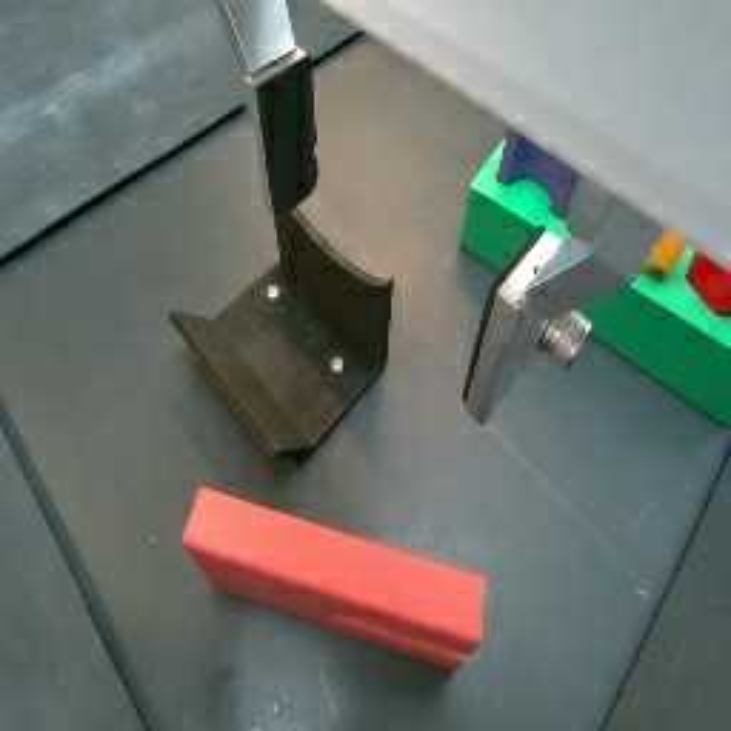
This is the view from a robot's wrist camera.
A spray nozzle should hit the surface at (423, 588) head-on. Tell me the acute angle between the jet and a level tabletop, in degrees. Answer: about 89 degrees
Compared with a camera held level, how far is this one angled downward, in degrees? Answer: about 55 degrees
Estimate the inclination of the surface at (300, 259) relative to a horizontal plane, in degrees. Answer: about 90 degrees
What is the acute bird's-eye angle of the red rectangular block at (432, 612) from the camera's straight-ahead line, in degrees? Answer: about 79 degrees
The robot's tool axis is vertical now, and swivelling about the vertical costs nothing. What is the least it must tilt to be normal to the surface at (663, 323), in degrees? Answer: about 89 degrees
